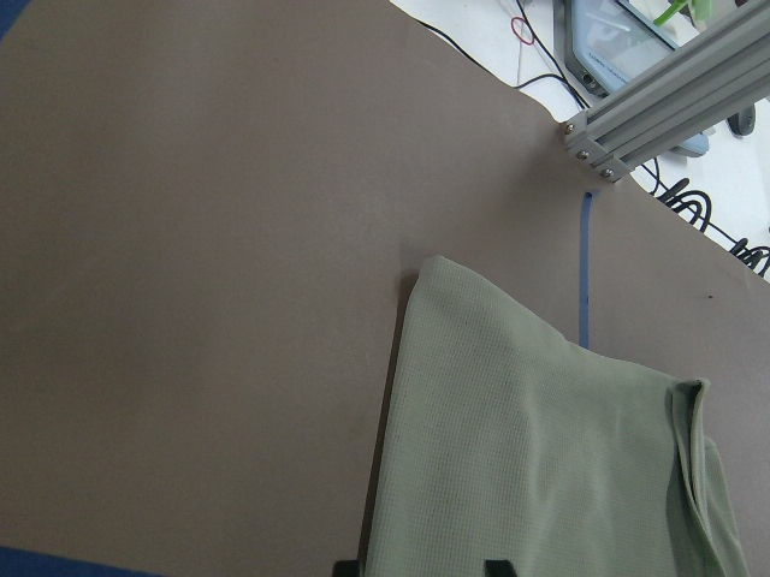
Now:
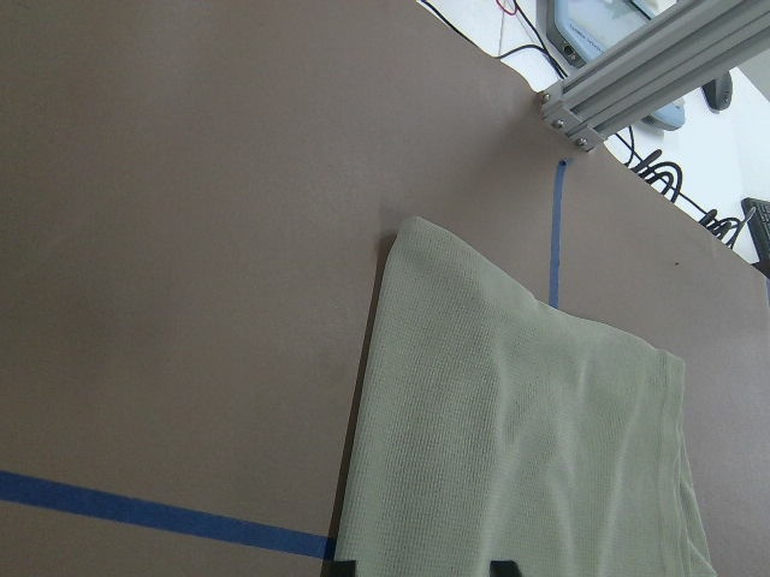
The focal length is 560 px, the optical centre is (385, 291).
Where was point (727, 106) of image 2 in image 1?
[750, 131]
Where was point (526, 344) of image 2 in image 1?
[557, 388]
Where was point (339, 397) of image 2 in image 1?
[360, 452]
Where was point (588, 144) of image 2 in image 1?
[615, 175]
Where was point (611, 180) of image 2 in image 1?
[639, 211]
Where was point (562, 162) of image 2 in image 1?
[588, 194]
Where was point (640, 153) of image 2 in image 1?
[665, 181]
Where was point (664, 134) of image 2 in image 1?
[688, 160]
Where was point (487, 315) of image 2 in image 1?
[515, 358]
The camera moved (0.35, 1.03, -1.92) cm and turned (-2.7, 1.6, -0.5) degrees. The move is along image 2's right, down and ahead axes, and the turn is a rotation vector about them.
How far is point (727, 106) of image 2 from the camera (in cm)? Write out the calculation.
In image 1: (750, 131)
Lens distortion: small
Corrected for the turn = (750, 131) rotated by (2.7, -1.6, 0.5) degrees = (735, 108)
Disparity in x = 735 - 727 = 8 px, too small to triangulate
Estimated depth: about 108.5 cm
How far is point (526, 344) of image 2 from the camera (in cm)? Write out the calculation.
In image 1: (557, 388)
Lens distortion: small
Corrected for the turn = (557, 388) rotated by (2.7, -1.6, 0.5) degrees = (538, 362)
Disparity in y = 362 - 344 = 18 px
Pixels from centre = 362 - 291 = 71 px
Depth = (focal length * move down - pixels from centre * move ahead) / disparity = (560 * 1.03 - 71 * (-1.92)) / 18 = (576.8 - (-136.32)) / 18 = 713.12 / 18 = 39.6 cm
